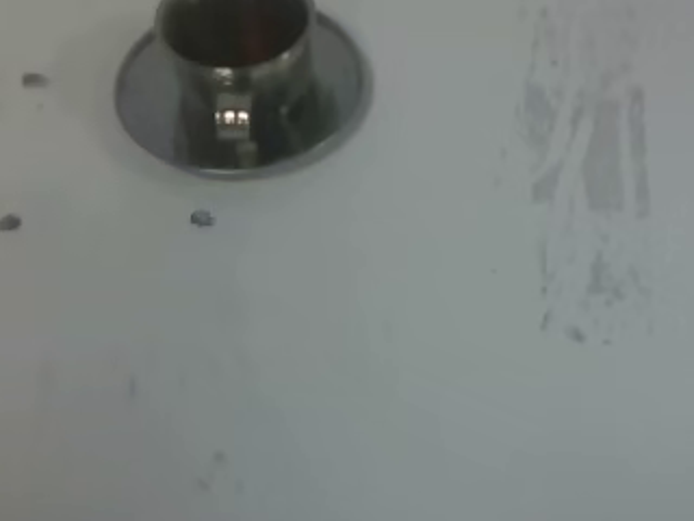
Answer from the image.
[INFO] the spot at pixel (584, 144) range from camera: 487 millimetres.
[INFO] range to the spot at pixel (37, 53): 536 millimetres.
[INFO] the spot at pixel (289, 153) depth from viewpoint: 482 millimetres.
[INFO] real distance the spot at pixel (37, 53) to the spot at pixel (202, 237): 124 millimetres.
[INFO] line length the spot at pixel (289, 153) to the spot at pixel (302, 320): 72 millimetres.
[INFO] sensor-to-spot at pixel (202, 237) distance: 468 millimetres.
